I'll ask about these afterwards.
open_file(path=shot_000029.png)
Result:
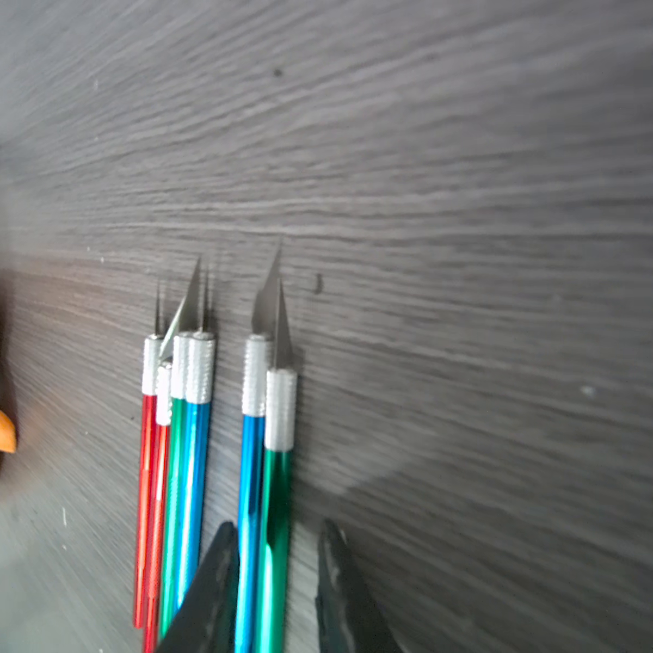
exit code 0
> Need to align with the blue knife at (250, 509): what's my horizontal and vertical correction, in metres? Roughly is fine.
Shift 0.01 m to the left and 0.00 m up.
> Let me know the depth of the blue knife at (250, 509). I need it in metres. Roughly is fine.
The blue knife at (250, 509) sits about 0.10 m away.
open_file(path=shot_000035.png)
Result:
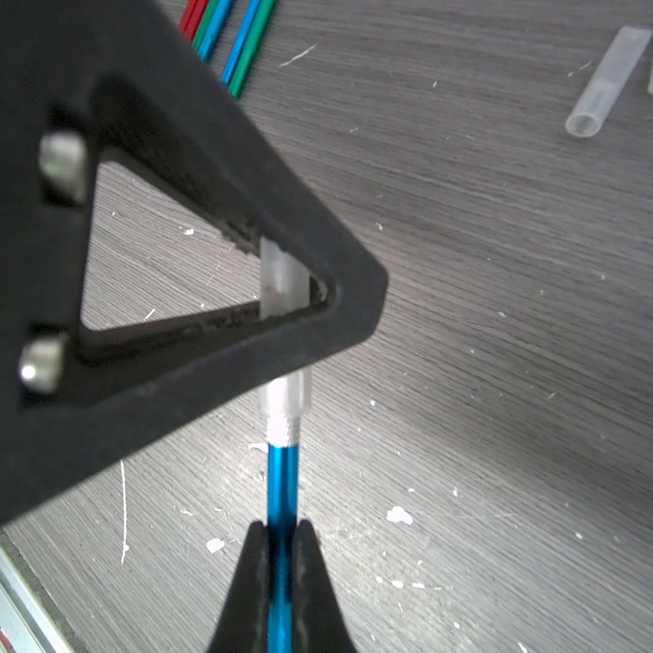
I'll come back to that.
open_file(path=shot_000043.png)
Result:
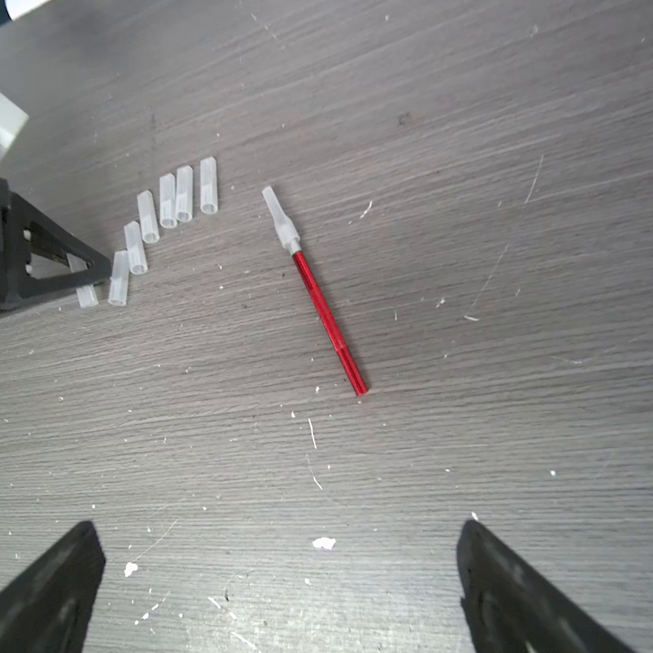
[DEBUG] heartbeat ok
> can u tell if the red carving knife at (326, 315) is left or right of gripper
Hmm, right.
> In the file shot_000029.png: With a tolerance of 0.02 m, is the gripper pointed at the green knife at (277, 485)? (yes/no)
yes
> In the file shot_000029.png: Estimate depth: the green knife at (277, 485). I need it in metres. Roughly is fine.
Roughly 0.10 m from the viewpoint.
